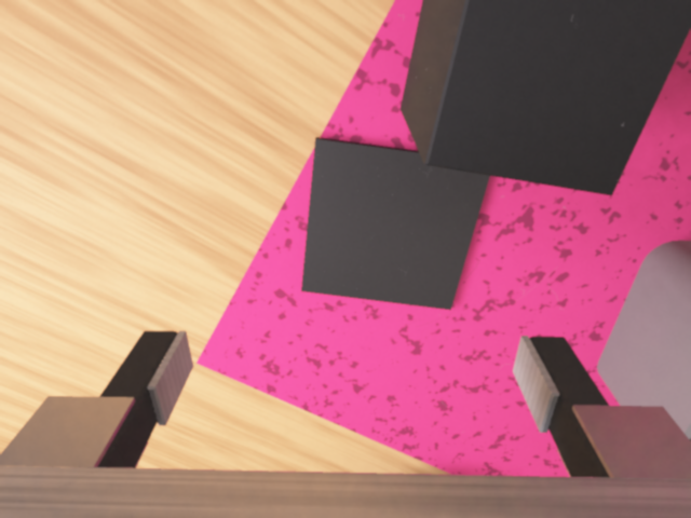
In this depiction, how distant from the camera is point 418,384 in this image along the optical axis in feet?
0.995

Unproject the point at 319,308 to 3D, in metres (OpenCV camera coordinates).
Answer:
(-0.017, 0.031, 0.276)

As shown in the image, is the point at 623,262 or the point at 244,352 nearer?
the point at 623,262

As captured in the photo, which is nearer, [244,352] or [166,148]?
[166,148]

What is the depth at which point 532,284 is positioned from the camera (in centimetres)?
26.3

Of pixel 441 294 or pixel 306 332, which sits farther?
pixel 306 332

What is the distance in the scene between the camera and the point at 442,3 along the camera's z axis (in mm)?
144

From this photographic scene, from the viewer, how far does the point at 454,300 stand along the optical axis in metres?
0.270

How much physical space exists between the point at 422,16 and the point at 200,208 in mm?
150

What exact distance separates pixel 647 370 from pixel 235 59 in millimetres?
271

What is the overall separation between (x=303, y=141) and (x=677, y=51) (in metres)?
0.158

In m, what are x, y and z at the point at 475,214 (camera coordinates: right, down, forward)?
(0.070, -0.024, 0.238)

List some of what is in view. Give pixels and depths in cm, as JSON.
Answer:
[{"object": "box", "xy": [539, 85], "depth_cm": 11.9}, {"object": "tile", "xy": [388, 225], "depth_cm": 24.3}]

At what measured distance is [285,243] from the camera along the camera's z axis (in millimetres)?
256

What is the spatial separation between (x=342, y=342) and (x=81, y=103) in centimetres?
19.9

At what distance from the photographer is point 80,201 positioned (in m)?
0.249

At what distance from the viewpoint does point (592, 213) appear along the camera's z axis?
24.1 centimetres

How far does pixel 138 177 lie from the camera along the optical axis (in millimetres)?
242
